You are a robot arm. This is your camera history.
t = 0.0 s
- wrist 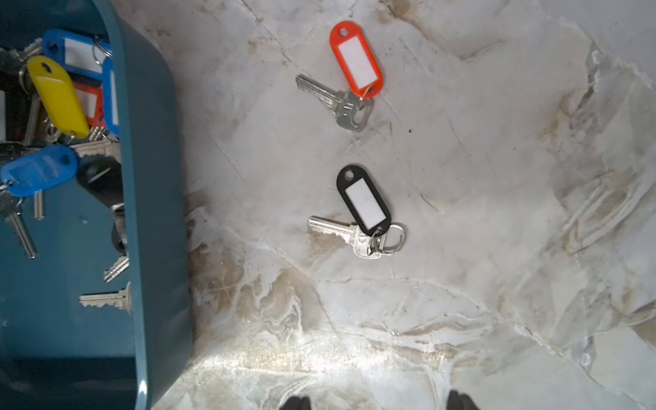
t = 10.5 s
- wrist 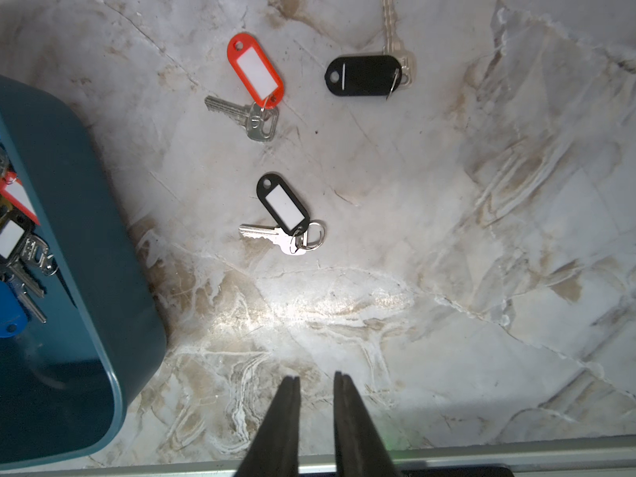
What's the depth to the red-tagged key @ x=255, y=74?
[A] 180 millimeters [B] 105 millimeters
[A]
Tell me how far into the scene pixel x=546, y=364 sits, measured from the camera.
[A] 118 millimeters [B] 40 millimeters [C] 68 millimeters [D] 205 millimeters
[D]
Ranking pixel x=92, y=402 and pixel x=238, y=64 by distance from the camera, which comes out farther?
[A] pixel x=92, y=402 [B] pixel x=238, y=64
[A]
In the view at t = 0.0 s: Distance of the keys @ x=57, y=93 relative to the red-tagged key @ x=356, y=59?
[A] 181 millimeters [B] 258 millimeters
[A]
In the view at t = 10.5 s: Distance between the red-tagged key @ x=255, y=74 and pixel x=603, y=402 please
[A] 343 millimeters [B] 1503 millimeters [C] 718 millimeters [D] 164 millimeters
[A]
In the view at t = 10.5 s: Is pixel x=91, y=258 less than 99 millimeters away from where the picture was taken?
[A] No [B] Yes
[A]
